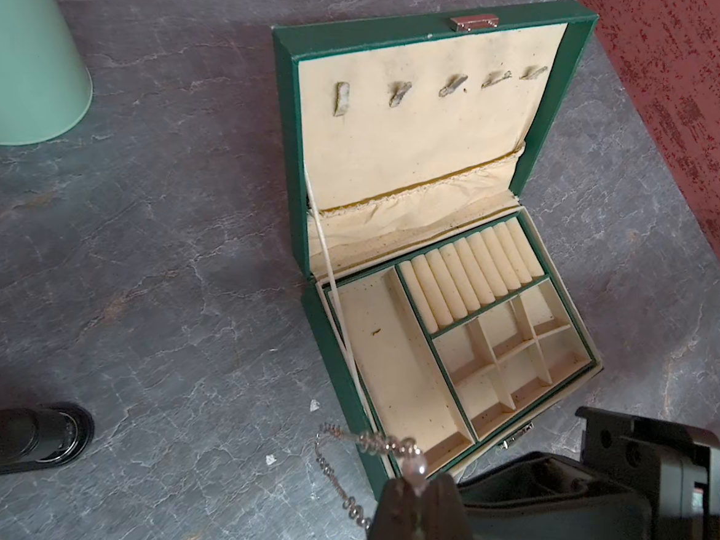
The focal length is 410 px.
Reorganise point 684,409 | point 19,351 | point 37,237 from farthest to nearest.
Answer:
point 684,409 > point 37,237 > point 19,351

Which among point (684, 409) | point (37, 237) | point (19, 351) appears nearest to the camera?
point (19, 351)

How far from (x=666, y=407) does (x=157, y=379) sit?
52.3 centimetres

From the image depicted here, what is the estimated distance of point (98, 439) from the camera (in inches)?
12.66

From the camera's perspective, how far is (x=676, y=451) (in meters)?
0.130

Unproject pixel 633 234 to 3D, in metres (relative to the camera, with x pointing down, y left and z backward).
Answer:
(-0.045, -0.370, -0.511)

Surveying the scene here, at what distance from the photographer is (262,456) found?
0.339 metres

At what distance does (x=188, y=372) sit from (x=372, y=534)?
302 mm

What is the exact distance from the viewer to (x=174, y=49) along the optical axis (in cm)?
43.0

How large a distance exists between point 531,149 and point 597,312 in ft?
0.706

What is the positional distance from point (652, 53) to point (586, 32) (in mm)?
478

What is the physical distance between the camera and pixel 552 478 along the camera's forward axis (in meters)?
0.157

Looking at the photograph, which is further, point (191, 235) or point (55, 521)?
point (191, 235)

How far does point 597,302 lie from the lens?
46.2cm

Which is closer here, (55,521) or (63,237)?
(55,521)

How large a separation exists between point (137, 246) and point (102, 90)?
14.3 cm

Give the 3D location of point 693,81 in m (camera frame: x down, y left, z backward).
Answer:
(-0.272, -0.513, -0.565)

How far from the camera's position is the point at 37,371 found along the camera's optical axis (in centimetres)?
32.6

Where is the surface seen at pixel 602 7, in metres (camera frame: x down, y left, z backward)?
(-0.431, -0.426, -0.664)

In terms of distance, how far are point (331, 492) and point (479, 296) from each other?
0.195m

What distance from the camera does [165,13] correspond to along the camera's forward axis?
44.1cm

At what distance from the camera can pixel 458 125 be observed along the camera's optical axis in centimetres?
31.8

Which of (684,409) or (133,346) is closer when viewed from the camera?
(133,346)
